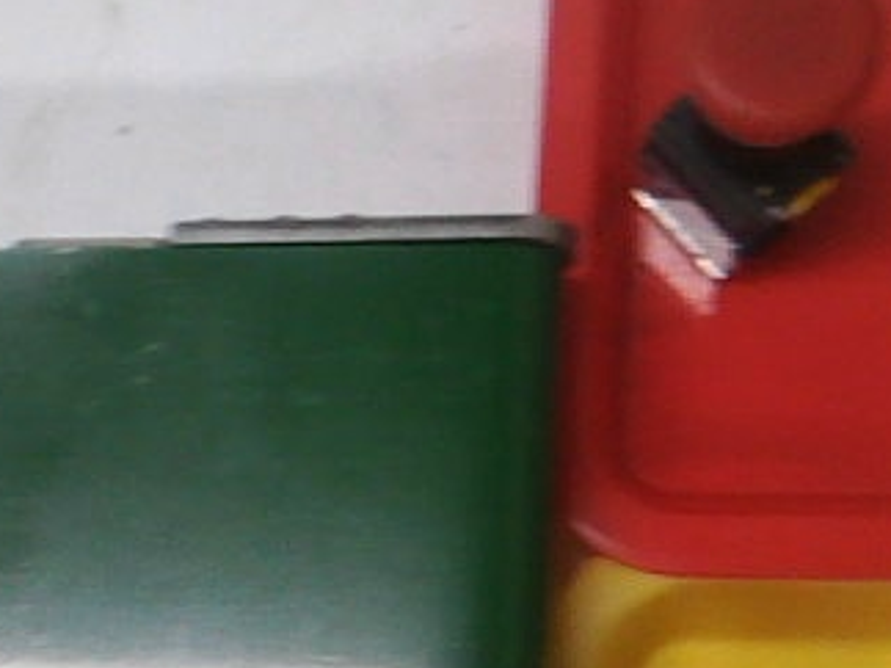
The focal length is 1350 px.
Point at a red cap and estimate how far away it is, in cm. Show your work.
Pixel: (790, 28)
Opposite edges: (693, 49), (878, 49)
Apparent span = 878 - 693 = 185 px
Actual span: about 3.4 cm
Distance from the camera = focal length * actual span / apparent span = 1350 * 3.4 / 185 = 24.8 cm
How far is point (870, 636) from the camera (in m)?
0.307
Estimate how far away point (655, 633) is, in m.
0.304
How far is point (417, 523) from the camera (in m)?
0.257
